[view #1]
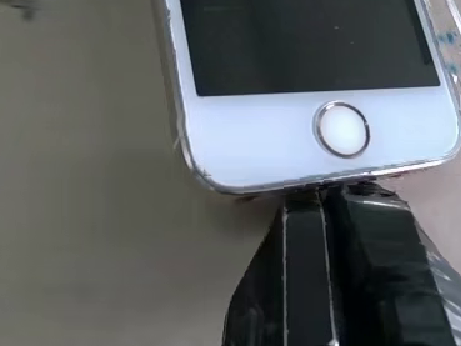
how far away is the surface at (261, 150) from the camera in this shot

Approx. 8.4 cm

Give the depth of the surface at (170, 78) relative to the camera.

Approx. 8.3 cm

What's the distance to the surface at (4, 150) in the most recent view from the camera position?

Approx. 8.9 cm

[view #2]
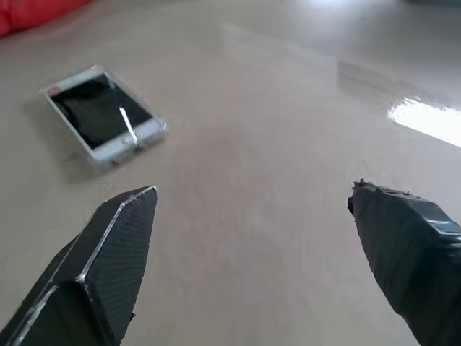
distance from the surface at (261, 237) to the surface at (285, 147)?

Approx. 7.1 cm

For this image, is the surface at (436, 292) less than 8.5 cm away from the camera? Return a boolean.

True

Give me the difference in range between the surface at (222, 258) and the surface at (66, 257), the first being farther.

Approx. 9.1 cm

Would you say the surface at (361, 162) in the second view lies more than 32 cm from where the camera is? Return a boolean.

False

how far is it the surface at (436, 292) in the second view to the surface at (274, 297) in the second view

Approx. 8.4 cm

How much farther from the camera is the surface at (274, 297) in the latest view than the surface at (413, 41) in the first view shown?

3.4 cm

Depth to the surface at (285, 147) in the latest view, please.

Approx. 19.9 cm

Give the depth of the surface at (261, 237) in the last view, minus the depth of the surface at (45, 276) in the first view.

7.1 cm

